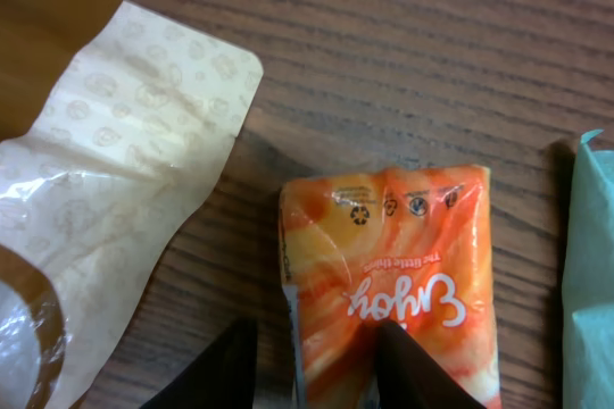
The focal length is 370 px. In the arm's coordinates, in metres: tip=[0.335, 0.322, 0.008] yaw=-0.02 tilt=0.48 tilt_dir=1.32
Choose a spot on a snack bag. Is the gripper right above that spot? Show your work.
Snack bag: at (387, 248)
Spot straight below the gripper: (319, 338)
Offset right in the picture ≈ 0.015 m
Offset up in the picture ≈ 0.024 m
Picture right, in the arm's axes = (cos(yaw), sin(yaw)) = (cos(-0.02), sin(-0.02)) = (1.000, -0.020)
Picture up, in the arm's axes = (-sin(yaw), cos(yaw)) = (0.020, 1.000)
Move = offset right × picture right + offset up × picture up = 0.015 × (1.000, -0.020) + 0.024 × (0.020, 1.000) = (0.015, 0.024) m
Goal = tip + move = (0.335, 0.322) + (0.015, 0.024) = (0.350, 0.346) m
Distance to move = √(0.015² + 0.024²) = 0.028 m
Lined up (within 0.02 m)? 0.028 ≥ 0.02, so no
